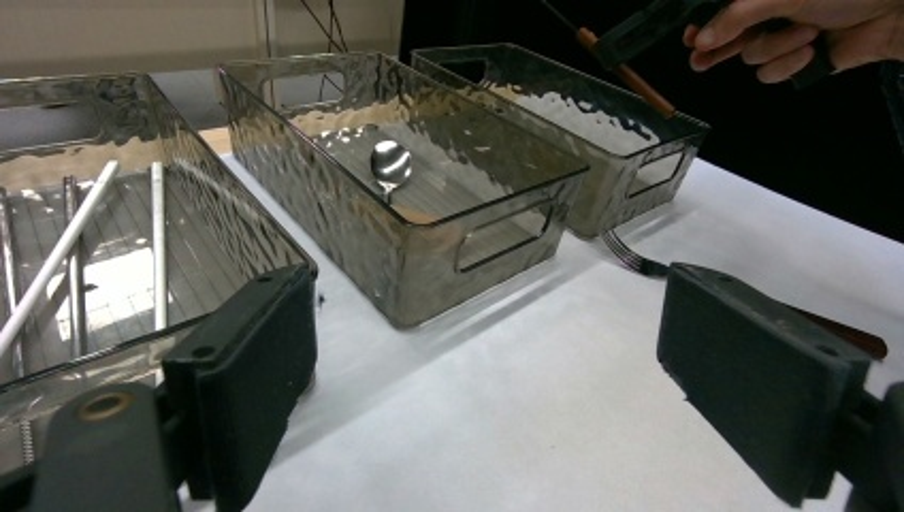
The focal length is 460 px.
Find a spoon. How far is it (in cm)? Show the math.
Location: (391, 156)
Edges: (391, 141), (391, 193)
Span in the image = 193 − 141 = 52 px
Physical span ≈ 4.3 cm
Depth = focal length × physical span ÷ span in the image = 460 × 4.3 ÷ 52 = 38.0 cm
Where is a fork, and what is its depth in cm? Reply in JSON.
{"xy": [649, 267], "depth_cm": 35.3}
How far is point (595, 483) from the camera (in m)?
0.216
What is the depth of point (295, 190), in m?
0.319
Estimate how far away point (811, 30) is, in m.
0.297
